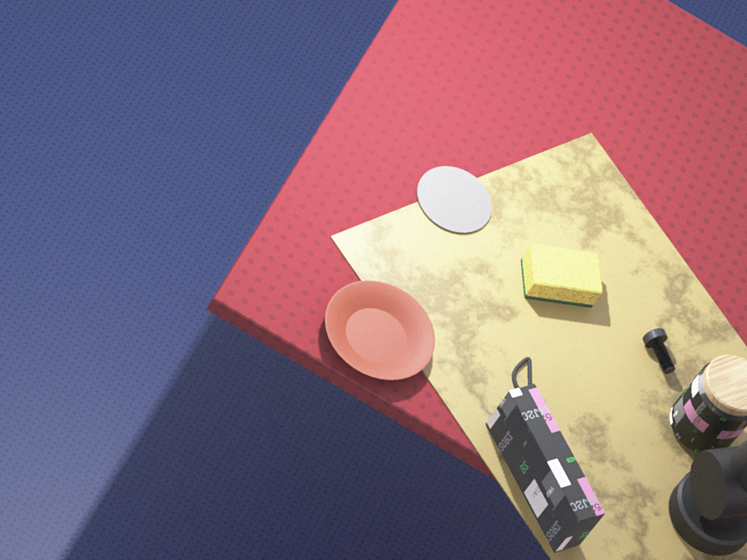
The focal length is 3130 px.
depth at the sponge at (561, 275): 13 feet
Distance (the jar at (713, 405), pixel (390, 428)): 3 feet
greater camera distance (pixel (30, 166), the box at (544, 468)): pixel (30, 166)
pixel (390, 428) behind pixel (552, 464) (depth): 3 feet
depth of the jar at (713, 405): 13 feet
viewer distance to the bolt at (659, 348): 13 feet
